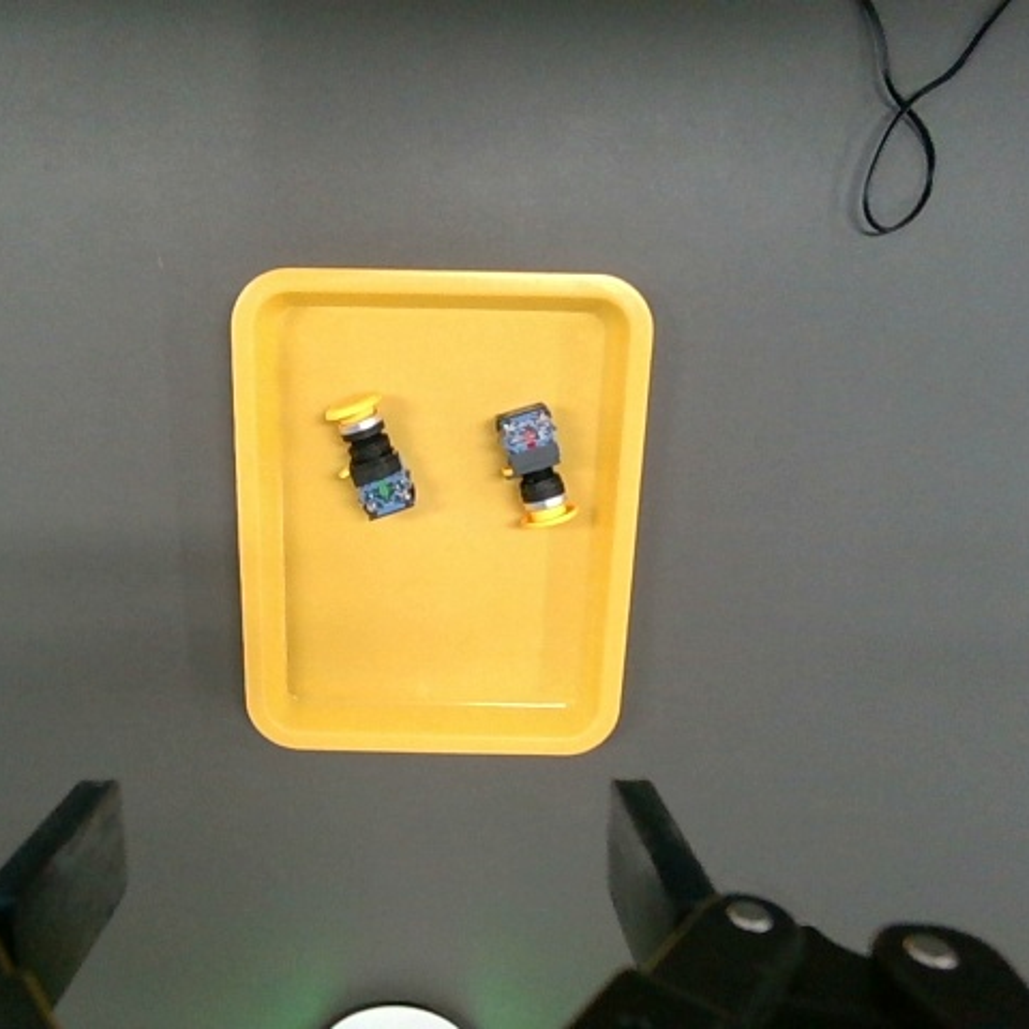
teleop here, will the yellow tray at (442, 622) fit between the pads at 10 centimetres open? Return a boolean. false
